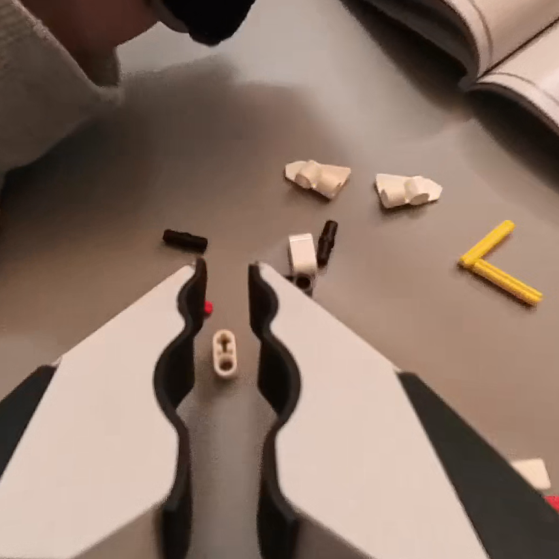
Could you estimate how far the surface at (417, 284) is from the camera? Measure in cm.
19.0
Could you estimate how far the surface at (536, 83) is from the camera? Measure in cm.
20.2
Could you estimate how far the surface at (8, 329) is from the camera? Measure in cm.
18.2
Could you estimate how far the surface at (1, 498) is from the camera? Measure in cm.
6.6
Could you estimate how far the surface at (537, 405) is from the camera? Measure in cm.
17.4
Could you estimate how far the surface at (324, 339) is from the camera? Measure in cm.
10.2
